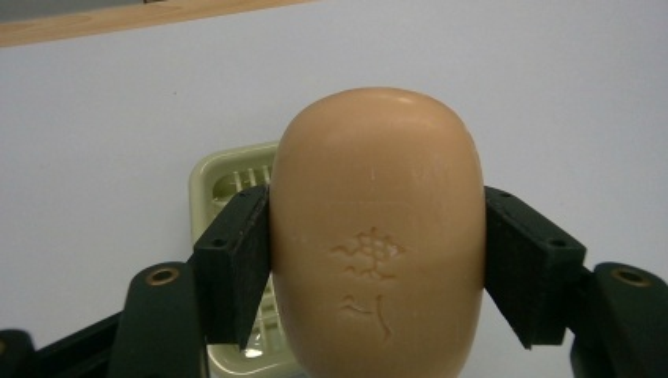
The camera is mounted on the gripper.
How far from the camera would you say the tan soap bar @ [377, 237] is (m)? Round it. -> 0.08 metres
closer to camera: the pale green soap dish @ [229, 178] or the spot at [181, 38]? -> The pale green soap dish @ [229, 178]
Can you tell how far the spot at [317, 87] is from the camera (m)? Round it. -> 0.27 metres
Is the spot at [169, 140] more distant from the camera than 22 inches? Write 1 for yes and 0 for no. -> 0
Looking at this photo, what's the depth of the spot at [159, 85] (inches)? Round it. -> 10 inches
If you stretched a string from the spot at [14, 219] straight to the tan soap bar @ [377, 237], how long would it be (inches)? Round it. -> 9 inches
